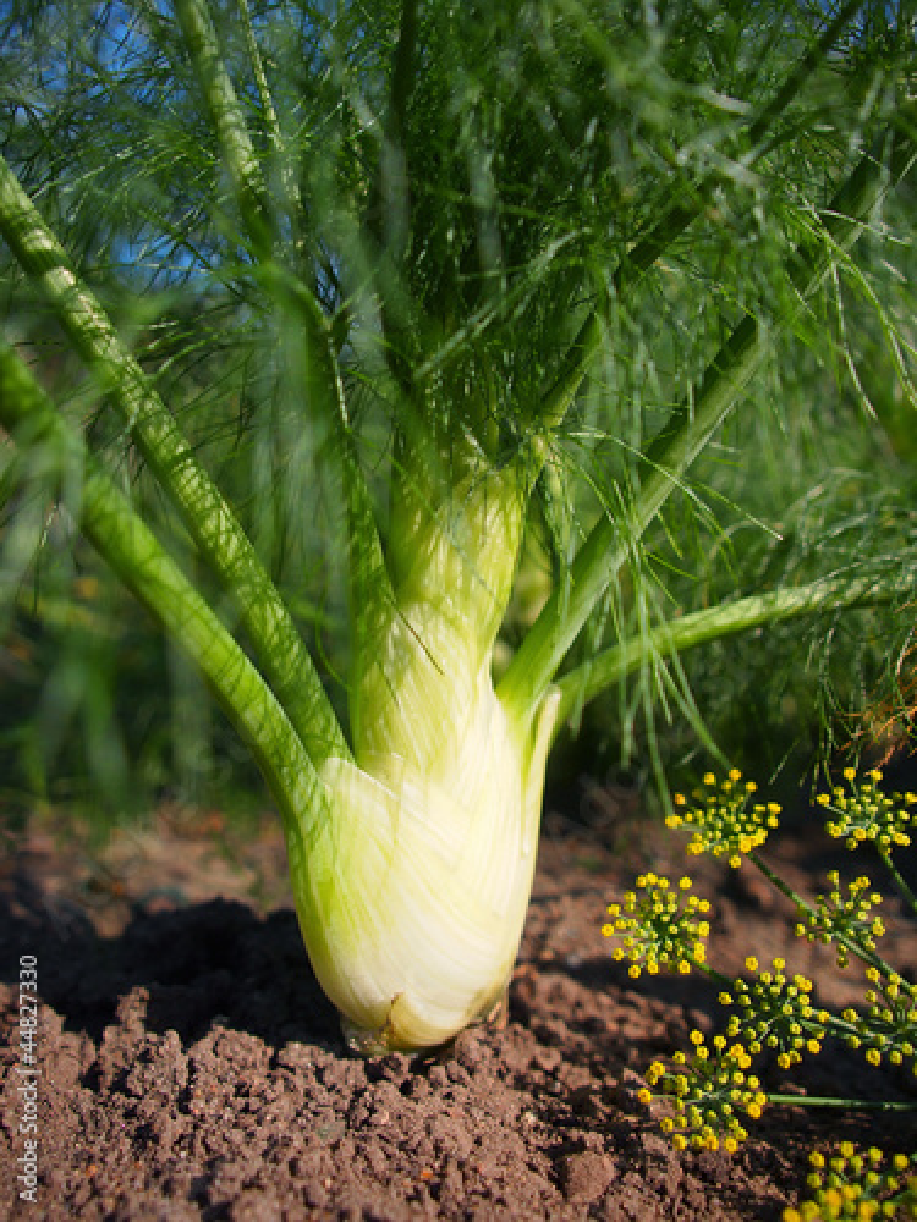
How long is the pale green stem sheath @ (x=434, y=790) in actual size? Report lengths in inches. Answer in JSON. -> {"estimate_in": 6.5}
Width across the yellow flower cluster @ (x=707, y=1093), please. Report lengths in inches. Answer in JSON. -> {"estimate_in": 1.2}
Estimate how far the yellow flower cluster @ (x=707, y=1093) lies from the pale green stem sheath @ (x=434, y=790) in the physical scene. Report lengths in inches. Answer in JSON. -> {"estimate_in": 4.3}
